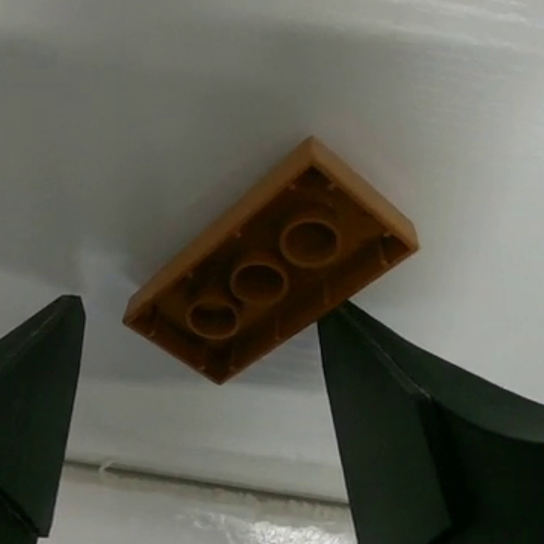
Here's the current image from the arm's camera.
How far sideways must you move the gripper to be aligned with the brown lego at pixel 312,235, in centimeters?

Roughly 2.5 cm right.

